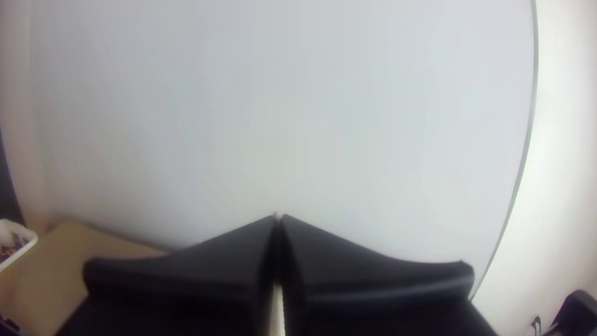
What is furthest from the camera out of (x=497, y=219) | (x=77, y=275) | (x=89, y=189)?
(x=89, y=189)

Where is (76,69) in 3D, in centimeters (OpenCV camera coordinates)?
(-74.5, -32.2, 66.9)

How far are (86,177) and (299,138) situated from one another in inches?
31.81

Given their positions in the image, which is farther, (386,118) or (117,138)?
(117,138)

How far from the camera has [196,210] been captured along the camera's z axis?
77.8 centimetres

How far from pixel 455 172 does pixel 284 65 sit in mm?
516

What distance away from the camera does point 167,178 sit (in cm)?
75.6

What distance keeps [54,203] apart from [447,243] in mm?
1572

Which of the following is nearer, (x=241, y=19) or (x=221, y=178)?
(x=241, y=19)

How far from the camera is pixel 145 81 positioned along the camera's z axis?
0.66 metres

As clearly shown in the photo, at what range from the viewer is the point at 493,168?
0.64m

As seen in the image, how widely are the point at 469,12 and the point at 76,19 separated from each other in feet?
3.90

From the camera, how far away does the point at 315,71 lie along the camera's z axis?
0.61 meters

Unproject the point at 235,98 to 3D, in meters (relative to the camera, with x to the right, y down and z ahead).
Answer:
(-0.153, -0.170, 0.655)

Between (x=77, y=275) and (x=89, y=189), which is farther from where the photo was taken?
(x=89, y=189)

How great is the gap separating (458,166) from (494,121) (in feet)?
0.53

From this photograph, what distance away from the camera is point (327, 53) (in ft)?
1.95

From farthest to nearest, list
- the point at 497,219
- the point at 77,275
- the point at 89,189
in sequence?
the point at 89,189
the point at 497,219
the point at 77,275

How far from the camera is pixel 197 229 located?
803 mm

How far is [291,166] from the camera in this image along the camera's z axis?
698mm

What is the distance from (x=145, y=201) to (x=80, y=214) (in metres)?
0.43

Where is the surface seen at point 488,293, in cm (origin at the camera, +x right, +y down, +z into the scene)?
(72.1, 48.4, 79.0)

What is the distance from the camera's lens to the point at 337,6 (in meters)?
0.56
